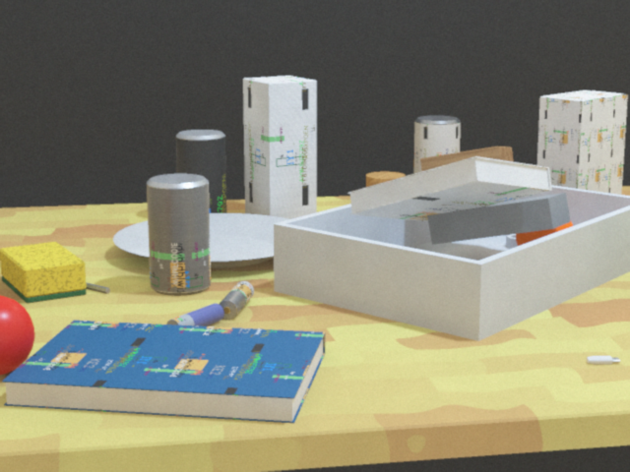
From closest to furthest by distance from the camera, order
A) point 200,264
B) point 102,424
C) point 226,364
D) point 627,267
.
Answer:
point 102,424, point 226,364, point 200,264, point 627,267

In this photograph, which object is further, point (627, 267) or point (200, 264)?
point (627, 267)

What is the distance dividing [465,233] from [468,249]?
0.411 feet

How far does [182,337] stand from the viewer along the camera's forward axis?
1.037 m

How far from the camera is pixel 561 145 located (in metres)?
1.457

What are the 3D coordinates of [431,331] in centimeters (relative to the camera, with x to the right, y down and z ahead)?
(11.3, 9.3, 112.0)

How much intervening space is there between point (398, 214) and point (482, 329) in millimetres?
241

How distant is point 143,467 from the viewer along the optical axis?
86.8cm

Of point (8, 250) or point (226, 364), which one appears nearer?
point (226, 364)

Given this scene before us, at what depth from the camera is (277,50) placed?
70.51 inches

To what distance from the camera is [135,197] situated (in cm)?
180.8

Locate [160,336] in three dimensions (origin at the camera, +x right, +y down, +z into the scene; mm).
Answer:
(-138, 91, 1040)

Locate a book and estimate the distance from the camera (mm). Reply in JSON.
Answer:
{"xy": [451, 189], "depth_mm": 1175}

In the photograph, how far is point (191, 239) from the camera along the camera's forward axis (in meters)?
1.225

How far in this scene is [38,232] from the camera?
4.997ft

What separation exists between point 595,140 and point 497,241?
17.7 cm

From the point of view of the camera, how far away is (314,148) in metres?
1.543

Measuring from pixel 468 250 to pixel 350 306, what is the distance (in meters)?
0.279
